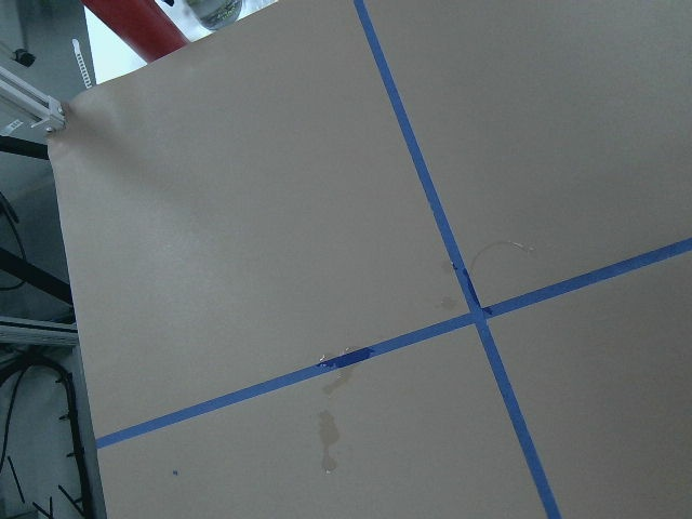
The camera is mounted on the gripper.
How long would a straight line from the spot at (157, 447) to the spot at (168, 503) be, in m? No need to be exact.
It's about 0.05 metres.

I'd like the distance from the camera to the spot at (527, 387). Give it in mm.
Its depth is about 417 millimetres.

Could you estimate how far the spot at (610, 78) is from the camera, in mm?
About 451 millimetres from the camera.

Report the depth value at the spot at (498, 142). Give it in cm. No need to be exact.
Somewhere near 47 centimetres.

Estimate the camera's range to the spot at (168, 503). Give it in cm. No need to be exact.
About 48 centimetres from the camera.

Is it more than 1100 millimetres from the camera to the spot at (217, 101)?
Nope.

